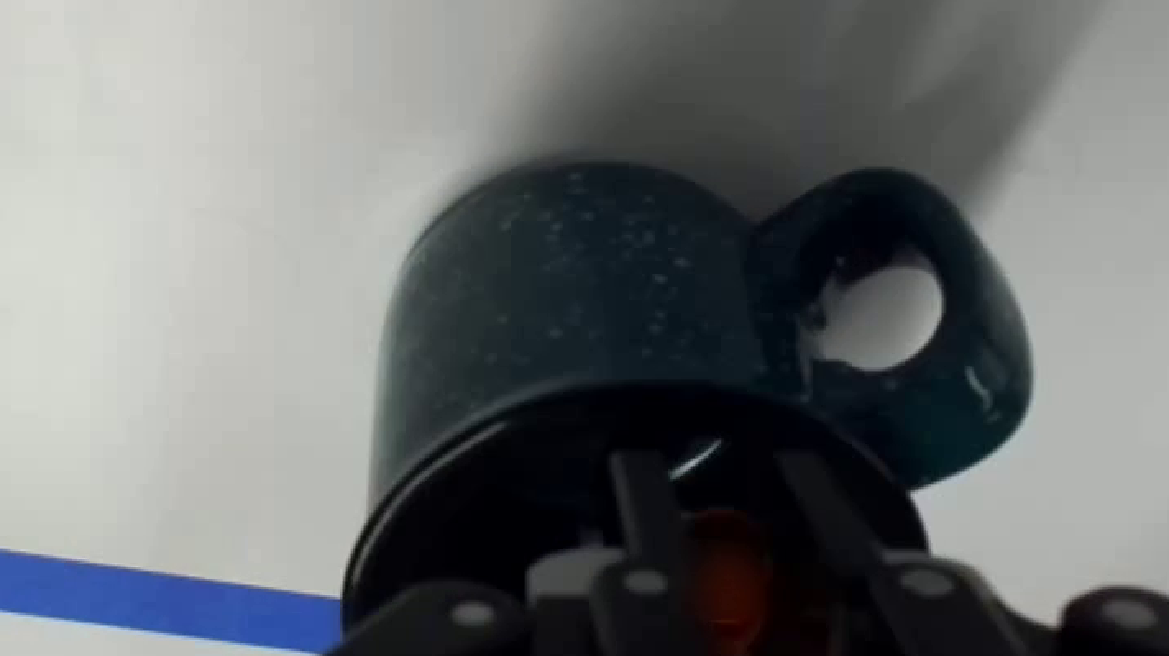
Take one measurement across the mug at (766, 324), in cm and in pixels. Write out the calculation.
Real span ≈ 12.1 cm
Edges: (384, 333), (1020, 319)
Span in the image = √((1020 − 384)² + (333 − 319)²) = 636 px
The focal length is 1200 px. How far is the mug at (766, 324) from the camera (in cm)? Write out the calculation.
Distance = focal length × real span ÷ span in the image = 1200 × 12.1 ÷ 636 = 22.8 cm
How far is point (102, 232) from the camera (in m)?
0.265
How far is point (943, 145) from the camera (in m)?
0.263
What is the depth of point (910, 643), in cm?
11.4
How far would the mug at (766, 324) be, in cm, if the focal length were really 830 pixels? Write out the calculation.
Distance = focal length × real span ÷ span in the image = 830 × 12.1 ÷ 636 = 15.8 cm
